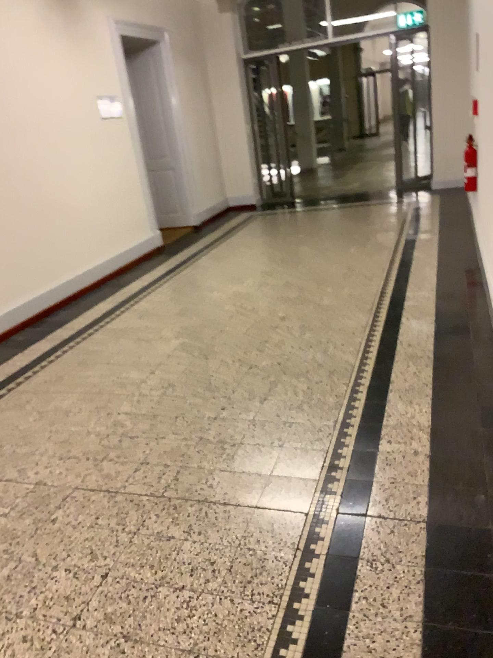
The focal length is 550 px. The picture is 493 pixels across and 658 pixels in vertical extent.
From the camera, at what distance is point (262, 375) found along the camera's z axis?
122 inches

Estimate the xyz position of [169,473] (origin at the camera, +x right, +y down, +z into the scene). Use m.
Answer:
(-0.32, 0.64, 2.33)

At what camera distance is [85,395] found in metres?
3.15

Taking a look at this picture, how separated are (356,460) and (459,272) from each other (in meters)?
2.49

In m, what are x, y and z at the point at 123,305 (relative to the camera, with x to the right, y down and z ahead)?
(-1.04, -0.14, 4.72)

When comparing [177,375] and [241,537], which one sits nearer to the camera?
[241,537]

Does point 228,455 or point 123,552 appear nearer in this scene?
point 123,552

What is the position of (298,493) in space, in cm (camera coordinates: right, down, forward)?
(20, 65, 210)

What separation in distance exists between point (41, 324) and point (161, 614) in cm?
330

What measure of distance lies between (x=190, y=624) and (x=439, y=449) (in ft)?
3.90

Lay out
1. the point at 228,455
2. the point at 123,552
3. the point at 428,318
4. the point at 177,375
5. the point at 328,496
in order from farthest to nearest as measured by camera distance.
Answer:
the point at 428,318 > the point at 177,375 > the point at 228,455 > the point at 328,496 > the point at 123,552

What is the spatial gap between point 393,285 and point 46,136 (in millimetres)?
3211

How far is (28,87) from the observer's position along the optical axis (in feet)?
15.0

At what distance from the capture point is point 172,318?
420cm

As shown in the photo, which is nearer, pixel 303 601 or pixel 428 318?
pixel 303 601

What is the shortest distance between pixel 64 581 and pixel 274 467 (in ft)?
2.91

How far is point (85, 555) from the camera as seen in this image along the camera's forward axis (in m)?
1.94

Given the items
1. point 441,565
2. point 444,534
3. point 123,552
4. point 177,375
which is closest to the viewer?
point 441,565

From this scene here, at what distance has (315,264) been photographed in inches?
196

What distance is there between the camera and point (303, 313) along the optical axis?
154 inches

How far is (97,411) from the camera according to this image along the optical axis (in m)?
2.96

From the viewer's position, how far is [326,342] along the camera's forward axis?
3.41 metres

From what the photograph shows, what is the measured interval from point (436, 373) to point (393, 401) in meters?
0.36
